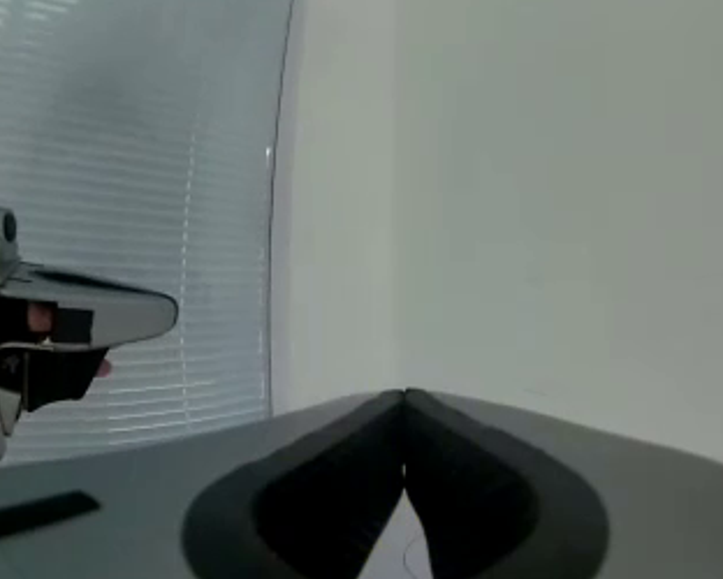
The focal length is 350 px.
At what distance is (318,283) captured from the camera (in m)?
0.69

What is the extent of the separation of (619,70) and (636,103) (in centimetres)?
5.8

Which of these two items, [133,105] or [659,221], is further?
[133,105]

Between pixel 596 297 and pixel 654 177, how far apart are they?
0.19 metres

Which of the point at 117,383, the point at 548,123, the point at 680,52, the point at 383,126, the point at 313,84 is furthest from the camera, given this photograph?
the point at 383,126

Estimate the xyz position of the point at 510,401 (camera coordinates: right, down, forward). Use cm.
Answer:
(24.9, 19.9, 56.5)

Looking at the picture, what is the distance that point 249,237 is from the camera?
2.075 feet

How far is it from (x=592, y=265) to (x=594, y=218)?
67mm

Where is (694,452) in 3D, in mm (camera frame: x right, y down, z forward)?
(417, 237, 330)

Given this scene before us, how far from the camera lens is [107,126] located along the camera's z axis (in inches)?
18.52

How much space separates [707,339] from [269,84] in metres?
0.83

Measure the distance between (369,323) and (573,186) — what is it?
49.1cm

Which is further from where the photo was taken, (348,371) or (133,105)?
(348,371)

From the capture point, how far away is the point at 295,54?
61.8 centimetres

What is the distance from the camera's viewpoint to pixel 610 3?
0.34m

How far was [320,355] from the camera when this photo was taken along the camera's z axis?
700 millimetres

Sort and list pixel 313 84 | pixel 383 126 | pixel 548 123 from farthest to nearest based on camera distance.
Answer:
pixel 383 126, pixel 313 84, pixel 548 123

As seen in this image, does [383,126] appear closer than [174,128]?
No

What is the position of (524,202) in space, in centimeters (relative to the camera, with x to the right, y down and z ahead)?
(26.4, -13.6, 51.4)

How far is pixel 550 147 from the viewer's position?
463 millimetres

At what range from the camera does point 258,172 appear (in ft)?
2.06

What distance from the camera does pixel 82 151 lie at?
455mm

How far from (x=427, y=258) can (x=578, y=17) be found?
52.2cm
